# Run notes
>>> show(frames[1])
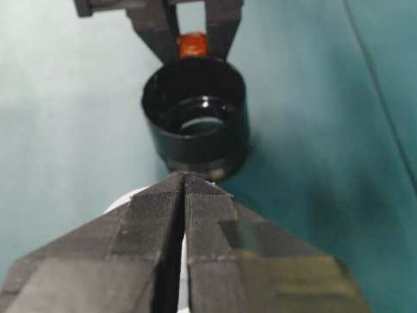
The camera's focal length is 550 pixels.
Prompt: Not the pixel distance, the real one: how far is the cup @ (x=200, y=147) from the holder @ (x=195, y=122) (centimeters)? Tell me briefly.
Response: It comes to 7.8 centimeters.

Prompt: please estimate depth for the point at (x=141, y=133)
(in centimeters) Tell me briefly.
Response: Maybe 44.2 centimeters.

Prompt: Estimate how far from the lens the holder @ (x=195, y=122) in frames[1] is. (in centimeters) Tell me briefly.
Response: 42.0 centimeters or so.

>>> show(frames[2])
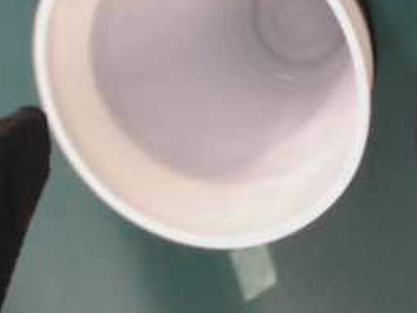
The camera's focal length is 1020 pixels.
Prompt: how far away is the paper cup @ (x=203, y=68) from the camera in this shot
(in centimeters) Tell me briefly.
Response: It's 28.5 centimeters away.

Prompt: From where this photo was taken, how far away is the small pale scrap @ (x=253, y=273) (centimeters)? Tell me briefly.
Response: Looks like 33.5 centimeters.

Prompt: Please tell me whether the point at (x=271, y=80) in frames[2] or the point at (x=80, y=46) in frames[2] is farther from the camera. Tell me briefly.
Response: It's the point at (x=271, y=80) in frames[2].

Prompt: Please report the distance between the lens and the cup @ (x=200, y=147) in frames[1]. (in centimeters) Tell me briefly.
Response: Its depth is about 34.4 centimeters.

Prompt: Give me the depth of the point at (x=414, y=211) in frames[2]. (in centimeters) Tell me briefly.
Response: It's about 32.5 centimeters away.

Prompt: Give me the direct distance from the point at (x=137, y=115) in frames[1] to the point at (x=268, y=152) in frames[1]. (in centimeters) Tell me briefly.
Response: They're about 11.5 centimeters apart.

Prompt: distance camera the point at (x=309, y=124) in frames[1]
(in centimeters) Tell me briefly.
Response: About 43.0 centimeters from the camera.

